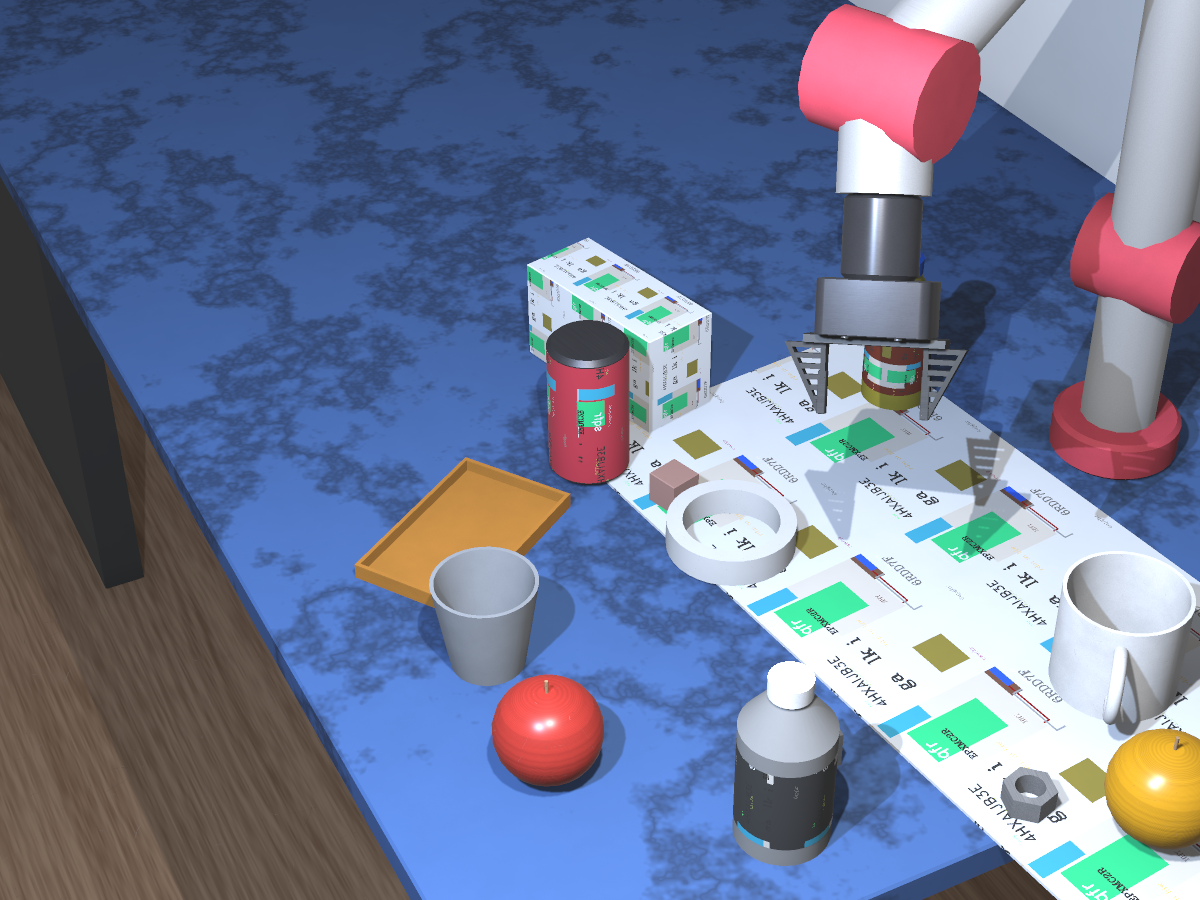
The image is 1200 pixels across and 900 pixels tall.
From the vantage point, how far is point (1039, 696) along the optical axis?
1.47 meters

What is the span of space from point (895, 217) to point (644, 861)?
448 mm

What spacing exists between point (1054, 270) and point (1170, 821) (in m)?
0.74

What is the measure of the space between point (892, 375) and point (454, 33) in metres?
0.85

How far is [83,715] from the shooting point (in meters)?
2.42

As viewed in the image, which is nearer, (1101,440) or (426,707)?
(426,707)

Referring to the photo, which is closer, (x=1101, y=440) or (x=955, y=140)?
(x=955, y=140)

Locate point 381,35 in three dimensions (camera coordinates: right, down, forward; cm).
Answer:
(-24.9, -47.3, 234.5)

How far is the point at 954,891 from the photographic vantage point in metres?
2.20

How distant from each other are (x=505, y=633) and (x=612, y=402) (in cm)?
25.3

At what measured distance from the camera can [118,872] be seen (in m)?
2.23

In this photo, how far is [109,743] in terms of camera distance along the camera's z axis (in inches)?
94.00

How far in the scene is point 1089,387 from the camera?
1.67 meters

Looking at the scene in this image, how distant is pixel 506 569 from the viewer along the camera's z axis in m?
1.49

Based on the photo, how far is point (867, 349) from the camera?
68.25 inches

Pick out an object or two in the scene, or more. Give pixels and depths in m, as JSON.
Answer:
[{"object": "block", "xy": [670, 482], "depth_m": 1.624}, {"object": "can", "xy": [588, 401], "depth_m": 1.613}]

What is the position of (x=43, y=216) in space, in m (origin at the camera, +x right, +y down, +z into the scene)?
(-0.548, -0.230, 2.024)

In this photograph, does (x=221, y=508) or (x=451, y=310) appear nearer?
(x=221, y=508)
